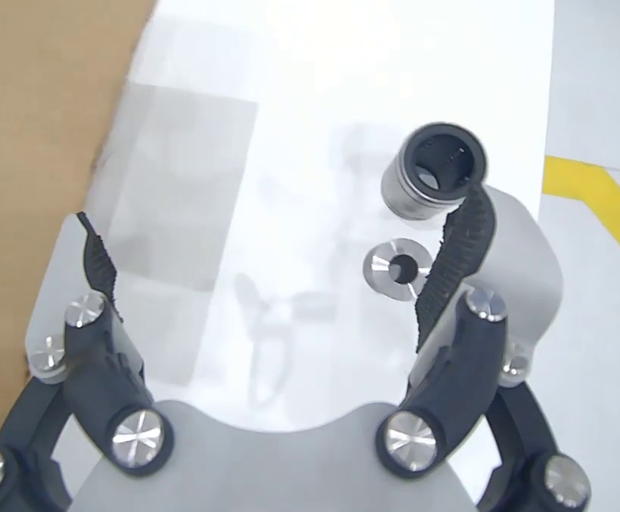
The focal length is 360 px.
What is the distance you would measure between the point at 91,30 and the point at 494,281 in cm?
17.4

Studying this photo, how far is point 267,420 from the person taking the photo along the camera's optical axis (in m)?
0.279

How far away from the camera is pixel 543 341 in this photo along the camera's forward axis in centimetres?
87.2

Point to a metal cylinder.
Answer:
[434, 181]

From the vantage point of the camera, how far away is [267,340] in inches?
11.10

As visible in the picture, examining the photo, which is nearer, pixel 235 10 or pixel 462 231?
pixel 462 231

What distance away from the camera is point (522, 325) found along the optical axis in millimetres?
90

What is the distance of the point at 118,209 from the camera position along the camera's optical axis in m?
0.290

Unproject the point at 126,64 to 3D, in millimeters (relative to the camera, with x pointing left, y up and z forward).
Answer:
(76, 77, 130)

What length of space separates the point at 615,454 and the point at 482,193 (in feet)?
3.546

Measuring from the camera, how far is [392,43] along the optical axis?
0.914 ft

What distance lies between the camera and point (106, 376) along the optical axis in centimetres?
7.4

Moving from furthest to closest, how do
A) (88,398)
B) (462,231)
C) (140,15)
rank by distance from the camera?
(140,15), (462,231), (88,398)

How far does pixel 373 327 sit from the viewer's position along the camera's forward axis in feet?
0.913

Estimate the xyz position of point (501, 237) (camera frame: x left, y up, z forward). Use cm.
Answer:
(-4.7, 0.5, 9.1)

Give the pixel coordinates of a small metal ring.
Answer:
(398, 268)

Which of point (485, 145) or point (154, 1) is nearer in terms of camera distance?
point (154, 1)

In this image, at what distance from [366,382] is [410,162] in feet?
0.527

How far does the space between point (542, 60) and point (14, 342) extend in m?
0.381
